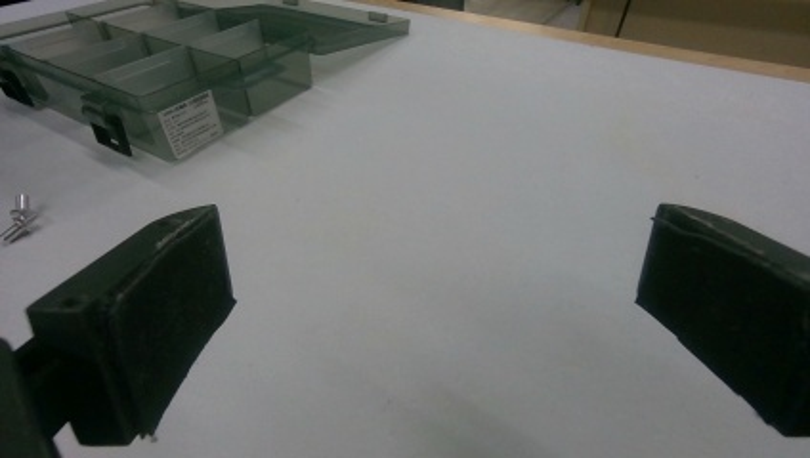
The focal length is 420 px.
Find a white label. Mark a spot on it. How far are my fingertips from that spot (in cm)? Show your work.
Where the fingertips would meet: pixel (437, 253), depth ≈ 11.2 cm
White label: pixel (190, 119), depth ≈ 23.3 cm
Ahead = object depth - fingertip depth = 23.3 - 11.2 = 12.1 cm
Right of the fingertips ≈ -13.0 cm
Down from the fingertips ≈ -6.8 cm
Straight-line distance = √(ahead² + right² + down²) = √(12.1² + (-13.0)² + (-6.8)²) = 19.0 cm
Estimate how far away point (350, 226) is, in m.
0.202
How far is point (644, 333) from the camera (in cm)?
15.6
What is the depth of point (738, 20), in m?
1.192
